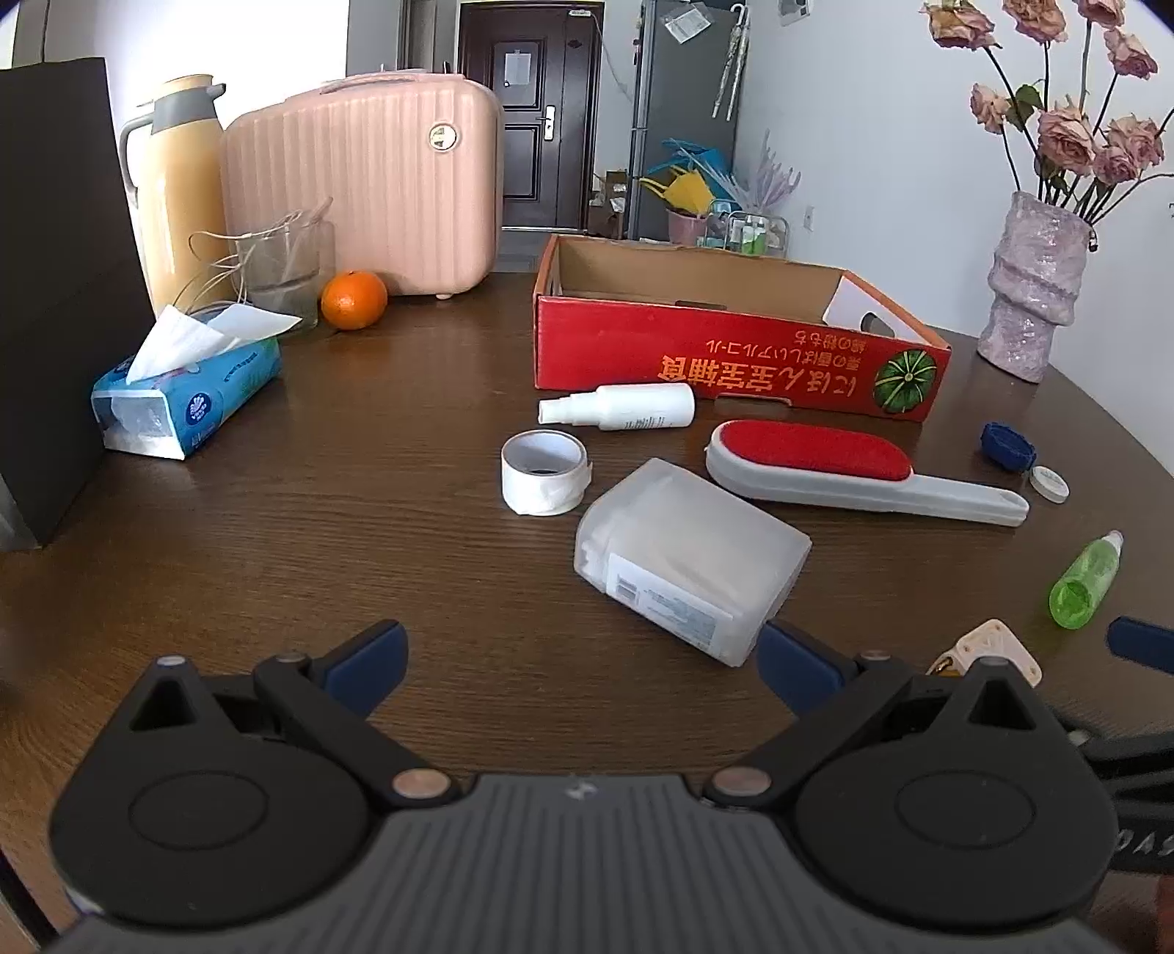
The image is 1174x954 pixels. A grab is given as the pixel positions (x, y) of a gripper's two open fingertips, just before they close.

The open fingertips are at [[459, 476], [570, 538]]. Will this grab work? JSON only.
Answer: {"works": false, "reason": "slips"}

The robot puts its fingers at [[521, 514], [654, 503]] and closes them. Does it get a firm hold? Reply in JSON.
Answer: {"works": false, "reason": "finger_hits_object"}

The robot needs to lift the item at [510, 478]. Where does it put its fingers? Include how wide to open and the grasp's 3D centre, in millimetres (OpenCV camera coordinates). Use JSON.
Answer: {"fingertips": [[482, 483], [610, 484]], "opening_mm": 68, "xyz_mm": [-20, -3, 289]}

